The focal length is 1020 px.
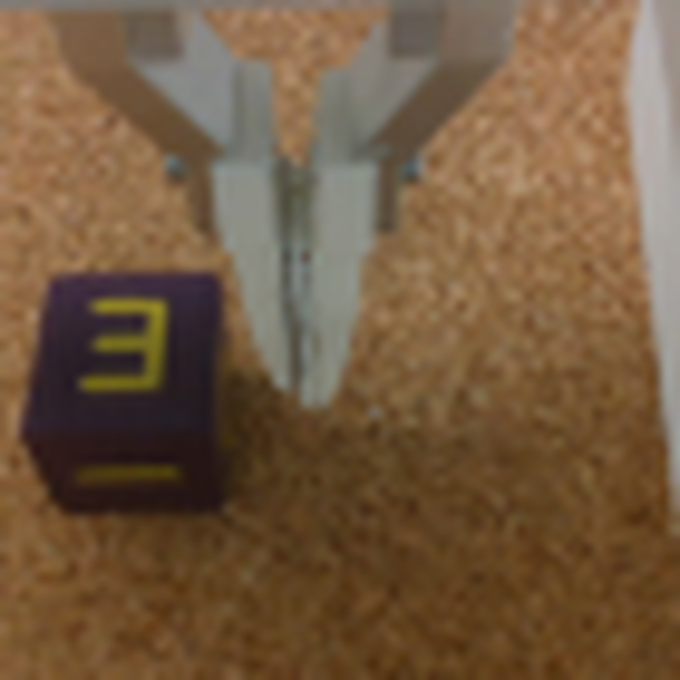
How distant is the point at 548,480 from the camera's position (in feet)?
0.690

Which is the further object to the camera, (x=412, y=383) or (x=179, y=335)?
(x=412, y=383)

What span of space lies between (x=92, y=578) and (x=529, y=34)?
188mm

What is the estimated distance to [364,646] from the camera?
0.191 metres

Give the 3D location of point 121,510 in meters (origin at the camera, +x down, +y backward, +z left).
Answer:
(0.034, -0.204, 0.043)

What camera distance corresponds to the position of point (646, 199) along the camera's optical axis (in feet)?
0.793

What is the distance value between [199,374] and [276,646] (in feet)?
0.174

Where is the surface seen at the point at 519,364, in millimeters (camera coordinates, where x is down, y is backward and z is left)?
(5, -226, -40)

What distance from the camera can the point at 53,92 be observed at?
0.274 m

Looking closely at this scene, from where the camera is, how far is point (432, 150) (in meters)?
0.263

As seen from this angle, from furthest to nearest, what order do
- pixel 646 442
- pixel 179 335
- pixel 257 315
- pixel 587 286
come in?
pixel 587 286, pixel 646 442, pixel 179 335, pixel 257 315

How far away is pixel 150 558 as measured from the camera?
20.0 centimetres

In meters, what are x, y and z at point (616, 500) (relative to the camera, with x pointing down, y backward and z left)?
(0.032, -0.208, -0.056)

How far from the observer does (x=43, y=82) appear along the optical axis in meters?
0.276

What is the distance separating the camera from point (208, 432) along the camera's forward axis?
0.597 ft

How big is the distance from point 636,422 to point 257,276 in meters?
0.100

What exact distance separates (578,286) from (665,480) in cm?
5.1

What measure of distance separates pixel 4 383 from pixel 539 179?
0.137 metres

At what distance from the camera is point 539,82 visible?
0.906ft

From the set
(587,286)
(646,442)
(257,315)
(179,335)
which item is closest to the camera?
(257,315)

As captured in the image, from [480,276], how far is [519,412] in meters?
0.037

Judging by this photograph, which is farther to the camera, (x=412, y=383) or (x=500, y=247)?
(x=500, y=247)
